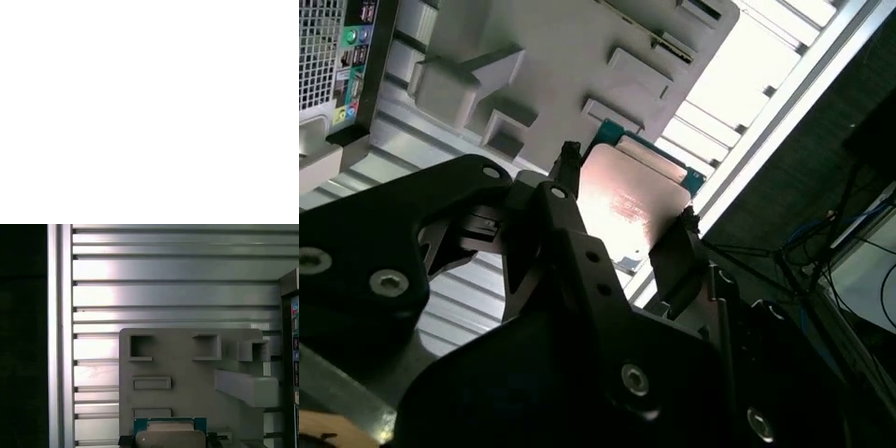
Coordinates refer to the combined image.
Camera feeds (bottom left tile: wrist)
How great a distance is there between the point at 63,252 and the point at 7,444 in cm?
112.5

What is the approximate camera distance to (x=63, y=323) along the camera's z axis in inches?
14.62

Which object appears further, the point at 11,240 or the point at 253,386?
the point at 11,240

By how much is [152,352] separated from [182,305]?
0.085 meters

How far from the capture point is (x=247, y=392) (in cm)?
23.4

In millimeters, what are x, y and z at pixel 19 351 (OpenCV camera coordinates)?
(-617, 75, 1165)

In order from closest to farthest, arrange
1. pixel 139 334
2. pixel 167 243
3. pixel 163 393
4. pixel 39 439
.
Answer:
pixel 139 334 → pixel 163 393 → pixel 167 243 → pixel 39 439

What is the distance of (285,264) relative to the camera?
388mm

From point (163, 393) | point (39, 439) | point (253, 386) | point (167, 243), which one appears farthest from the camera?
point (39, 439)

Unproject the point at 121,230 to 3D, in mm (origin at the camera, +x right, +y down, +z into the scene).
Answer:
(-42, -161, 384)

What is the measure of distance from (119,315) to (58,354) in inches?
4.22

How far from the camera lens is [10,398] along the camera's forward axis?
3.769 feet

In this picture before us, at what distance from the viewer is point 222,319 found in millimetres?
379

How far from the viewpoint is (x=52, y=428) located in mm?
357

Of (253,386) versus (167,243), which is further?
(167,243)

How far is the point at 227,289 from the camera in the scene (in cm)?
38.2

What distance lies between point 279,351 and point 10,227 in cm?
131.5

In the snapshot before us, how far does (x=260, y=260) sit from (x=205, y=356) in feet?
0.614

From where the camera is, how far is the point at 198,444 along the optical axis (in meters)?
0.143

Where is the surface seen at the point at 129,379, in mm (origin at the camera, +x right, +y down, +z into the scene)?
(-30, 63, 360)

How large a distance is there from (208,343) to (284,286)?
138 mm

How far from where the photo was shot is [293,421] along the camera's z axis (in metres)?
0.354

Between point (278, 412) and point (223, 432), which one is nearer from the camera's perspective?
point (223, 432)
